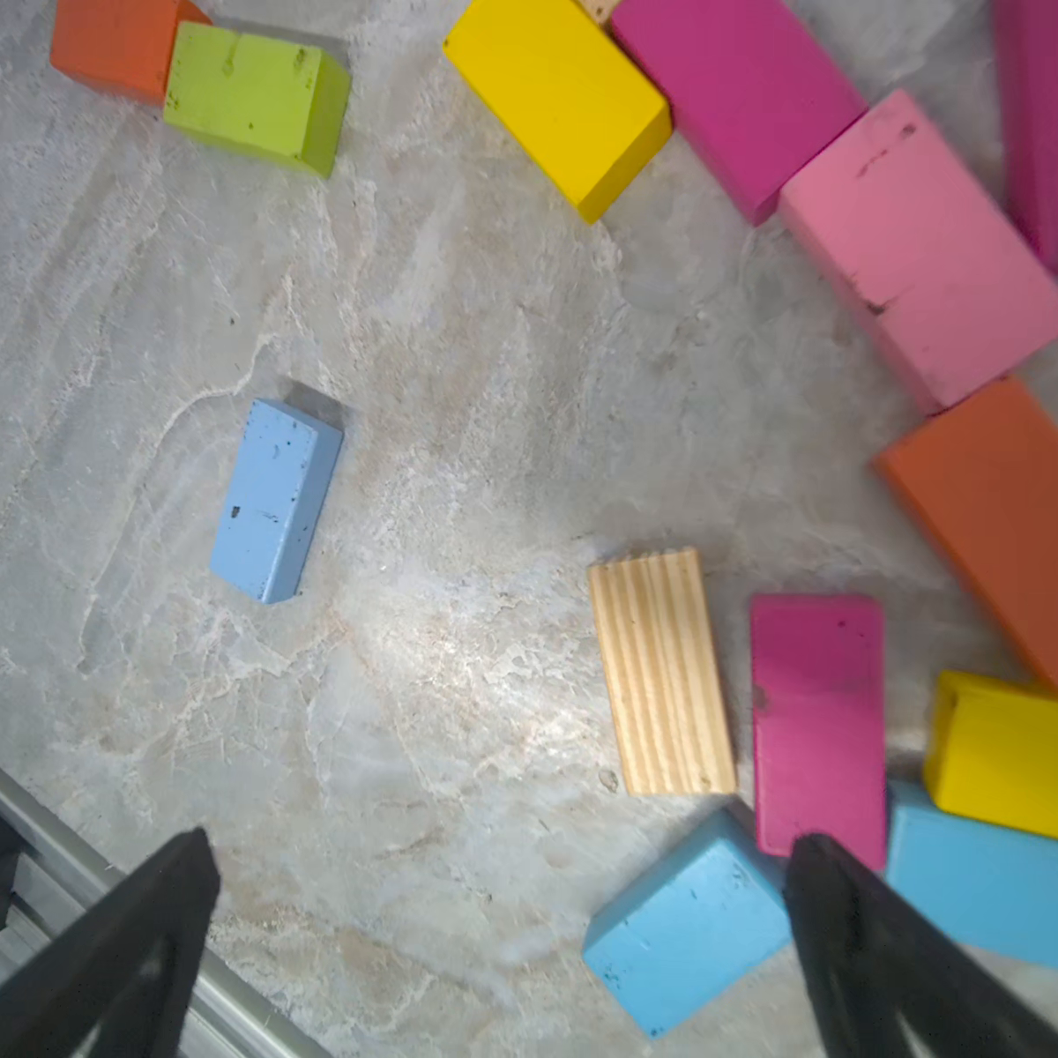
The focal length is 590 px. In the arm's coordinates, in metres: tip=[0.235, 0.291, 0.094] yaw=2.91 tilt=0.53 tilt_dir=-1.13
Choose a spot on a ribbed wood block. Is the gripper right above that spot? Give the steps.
Ribbed wood block: pixel (660, 675)
Spot straight below the gripper: (607, 708)
Offset right in the image: about 0.014 m
Offset up in the image: about 0.010 m
Image right, in the arm's axes = (cos(yaw), sin(yaw)) = (cos(2.91), sin(2.91)) = (-0.973, 0.230)
Image up, in the arm's axes = (-sin(yaw), cos(yaw)) = (-0.230, -0.973)
Move = offset right * image right + offset up * image up = 0.014 * (-0.973, 0.230) + 0.010 * (-0.230, -0.973) = (-0.016, -0.007) m
New position = tip + move = (0.235, 0.291) + (-0.016, -0.007) = (0.219, 0.284) m
Length of the move = sqrt((-0.016)^2 + (-0.007)^2) = 0.017 m
Lined up (within 0.02 m)? 0.017 < 0.02, so yes
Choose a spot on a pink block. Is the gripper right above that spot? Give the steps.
Pink block: pixel (924, 249)
Spot straight below the gripper: (607, 708)
Offset right in the image: about 0.070 m
Offset up in the image: about 0.107 m
Image right, in the arm's axes = (cos(yaw), sin(yaw)) = (cos(2.91), sin(2.91)) = (-0.973, 0.230)
Image up, in the arm's axes = (-sin(yaw), cos(yaw)) = (-0.230, -0.973)
Move = offset right * image right + offset up * image up = 0.070 * (-0.973, 0.230) + 0.107 * (-0.230, -0.973) = (-0.093, -0.088) m
New position = tip + move = (0.235, 0.291) + (-0.093, -0.088) = (0.142, 0.203) m
Length of the move = sqrt((-0.093)^2 + (-0.088)^2) = 0.128 m
Lined up (within 0.02 m)? 0.128 >= 0.02, so no
